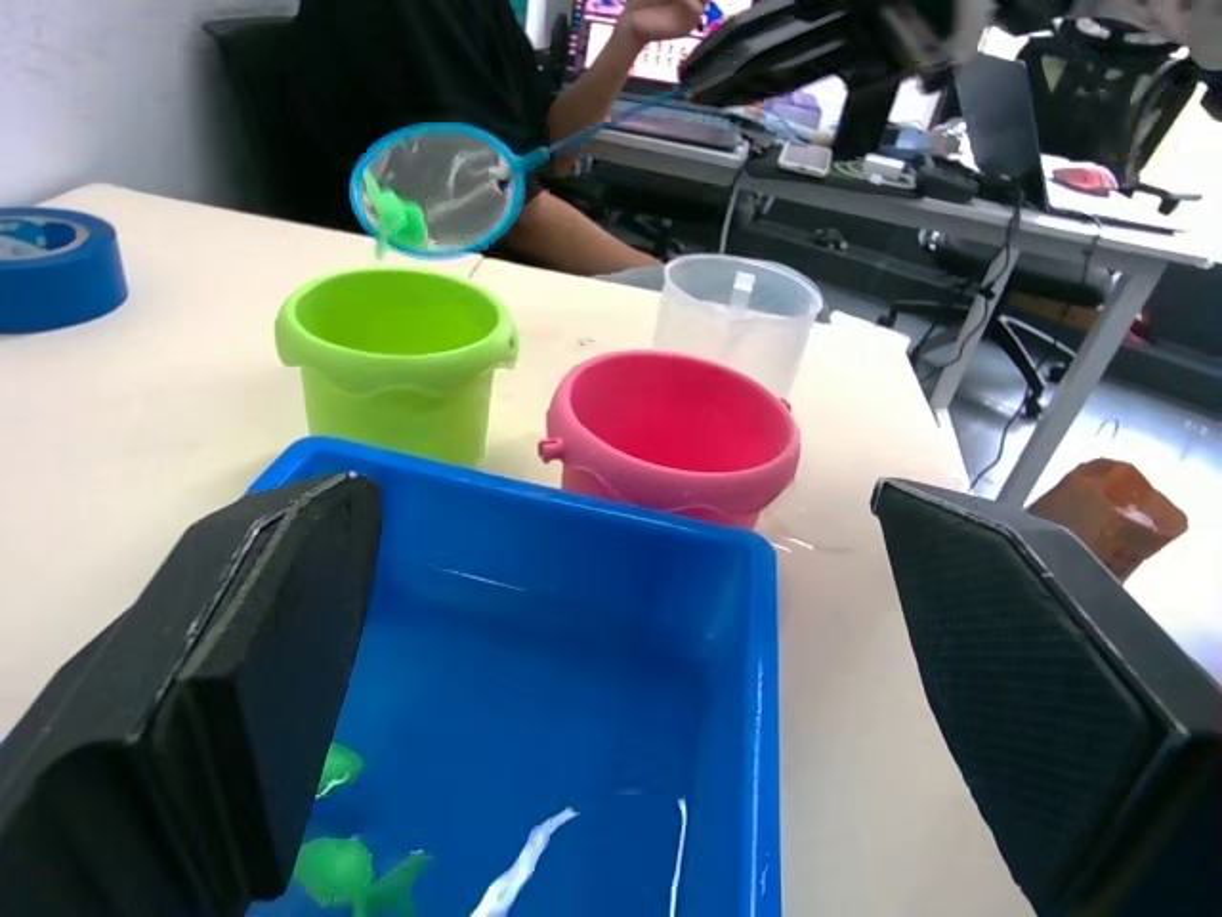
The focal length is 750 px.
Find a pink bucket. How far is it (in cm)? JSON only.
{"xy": [652, 428], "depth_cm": 37.9}
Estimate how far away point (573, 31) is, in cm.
129.2
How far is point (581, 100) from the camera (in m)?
1.036
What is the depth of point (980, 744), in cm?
7.7
